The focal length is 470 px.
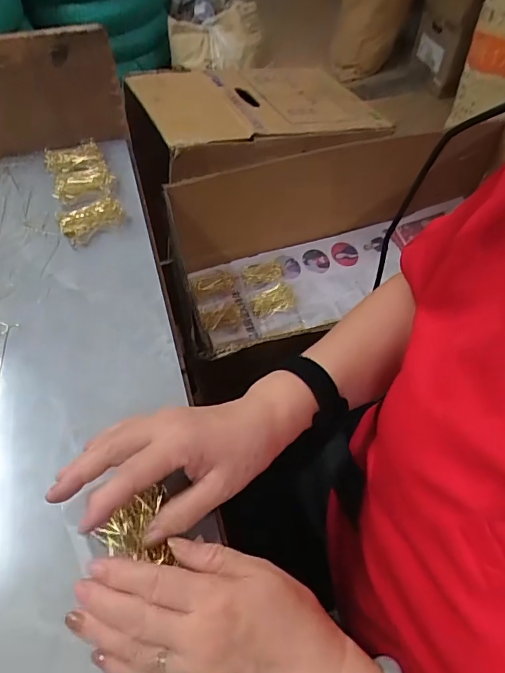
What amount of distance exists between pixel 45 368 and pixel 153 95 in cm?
68.7

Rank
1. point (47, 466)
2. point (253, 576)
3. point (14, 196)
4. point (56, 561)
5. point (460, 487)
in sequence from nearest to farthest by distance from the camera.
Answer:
point (460, 487)
point (253, 576)
point (56, 561)
point (47, 466)
point (14, 196)

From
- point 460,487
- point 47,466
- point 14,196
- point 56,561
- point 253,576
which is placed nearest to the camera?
point 460,487

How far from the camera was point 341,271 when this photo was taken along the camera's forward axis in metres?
0.865

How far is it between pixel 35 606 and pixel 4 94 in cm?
59.1

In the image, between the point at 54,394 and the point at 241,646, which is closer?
the point at 241,646

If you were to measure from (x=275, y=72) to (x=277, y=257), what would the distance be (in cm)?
49.7

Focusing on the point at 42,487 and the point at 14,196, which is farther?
the point at 14,196

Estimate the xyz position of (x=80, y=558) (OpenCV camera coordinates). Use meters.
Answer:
(-0.117, 0.151, 0.323)

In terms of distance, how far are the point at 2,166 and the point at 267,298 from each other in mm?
437

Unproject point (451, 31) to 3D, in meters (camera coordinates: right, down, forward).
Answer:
(0.990, -1.514, 2.319)

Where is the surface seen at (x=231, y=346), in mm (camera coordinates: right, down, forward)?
(-23, 11, 526)

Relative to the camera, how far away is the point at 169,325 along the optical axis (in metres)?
0.452

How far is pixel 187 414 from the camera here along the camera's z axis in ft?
1.072

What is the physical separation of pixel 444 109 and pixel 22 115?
2435 millimetres

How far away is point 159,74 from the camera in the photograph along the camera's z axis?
36.99 inches

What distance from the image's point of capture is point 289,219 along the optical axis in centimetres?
84.7

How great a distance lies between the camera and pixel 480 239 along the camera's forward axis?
0.849 feet

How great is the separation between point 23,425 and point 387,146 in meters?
0.702

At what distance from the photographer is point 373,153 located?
798mm

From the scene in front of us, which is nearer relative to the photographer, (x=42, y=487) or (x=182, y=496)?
(x=182, y=496)

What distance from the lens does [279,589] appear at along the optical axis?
0.913 ft

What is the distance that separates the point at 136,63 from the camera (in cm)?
149.1
